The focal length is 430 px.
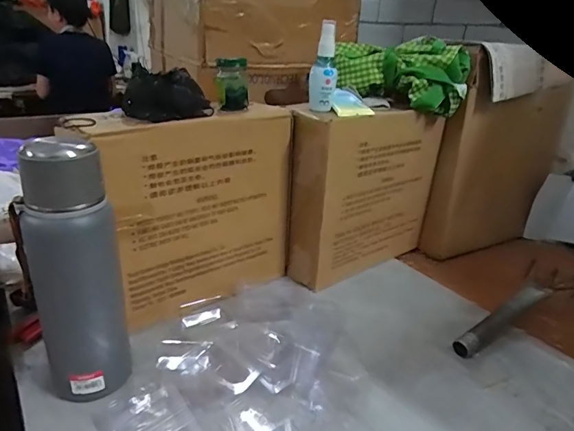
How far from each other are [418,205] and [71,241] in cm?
58.4

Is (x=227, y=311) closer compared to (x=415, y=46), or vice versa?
(x=227, y=311)

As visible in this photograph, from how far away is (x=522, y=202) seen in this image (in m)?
0.869

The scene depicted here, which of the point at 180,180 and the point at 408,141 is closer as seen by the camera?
the point at 180,180

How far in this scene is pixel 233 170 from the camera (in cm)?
58.1

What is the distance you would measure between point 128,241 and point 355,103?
0.384m

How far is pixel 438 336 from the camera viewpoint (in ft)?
1.927

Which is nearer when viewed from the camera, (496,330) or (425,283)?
(496,330)

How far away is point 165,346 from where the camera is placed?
0.521 m

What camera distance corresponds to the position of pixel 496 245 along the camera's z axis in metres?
0.895

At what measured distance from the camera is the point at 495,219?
0.846 metres

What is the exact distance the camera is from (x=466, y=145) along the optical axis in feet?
2.427

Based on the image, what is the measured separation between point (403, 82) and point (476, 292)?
0.415m

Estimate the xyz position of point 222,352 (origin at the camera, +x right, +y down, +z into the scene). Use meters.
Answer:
(-0.076, 0.162, 0.504)

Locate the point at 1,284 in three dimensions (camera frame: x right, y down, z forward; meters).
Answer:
(-0.412, 0.100, 0.613)

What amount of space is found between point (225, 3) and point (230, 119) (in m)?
0.292

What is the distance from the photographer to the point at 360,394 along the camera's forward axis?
47.3 cm

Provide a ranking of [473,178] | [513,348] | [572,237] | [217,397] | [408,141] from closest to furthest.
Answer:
1. [217,397]
2. [513,348]
3. [408,141]
4. [473,178]
5. [572,237]

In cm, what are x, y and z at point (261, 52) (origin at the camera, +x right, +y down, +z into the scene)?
(-4.7, -30.0, 78.3)

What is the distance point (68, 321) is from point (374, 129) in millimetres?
469

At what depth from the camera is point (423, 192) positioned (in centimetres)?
77.2

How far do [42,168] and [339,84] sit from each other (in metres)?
0.494

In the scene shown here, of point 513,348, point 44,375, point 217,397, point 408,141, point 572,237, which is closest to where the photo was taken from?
point 217,397
